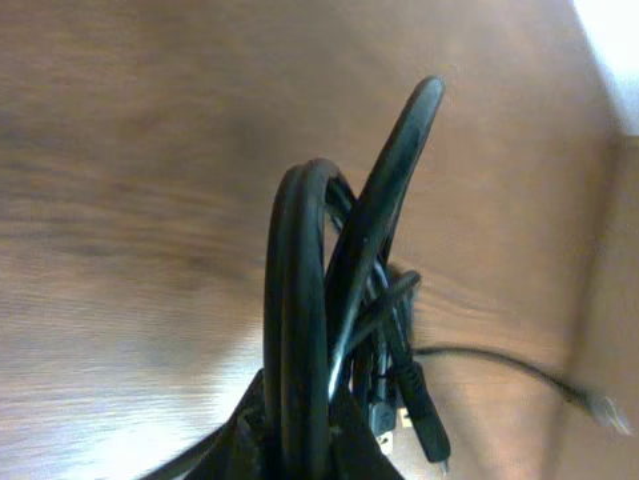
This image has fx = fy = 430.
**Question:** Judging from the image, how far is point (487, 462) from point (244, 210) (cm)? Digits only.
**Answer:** 52.6

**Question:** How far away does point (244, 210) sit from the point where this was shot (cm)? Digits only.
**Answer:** 23.7

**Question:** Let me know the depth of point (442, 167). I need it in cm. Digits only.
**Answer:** 38.0

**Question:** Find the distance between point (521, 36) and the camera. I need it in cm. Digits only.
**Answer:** 45.7

